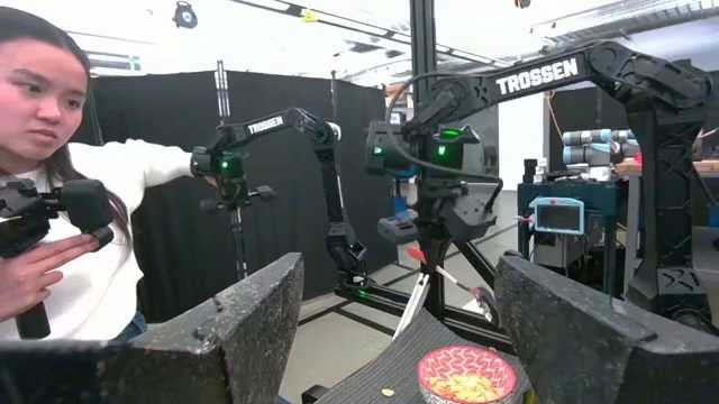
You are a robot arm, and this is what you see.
Q1. Relative to my fingertips, how far to the side is the pink bowl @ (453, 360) (cm)? Round it. Spell it out.
A1. Right: twelve centimetres.

Q2. Would the gripper still be short of the pink bowl after advancing 50 centimetres in the direction it points? True or false?
A2. False.

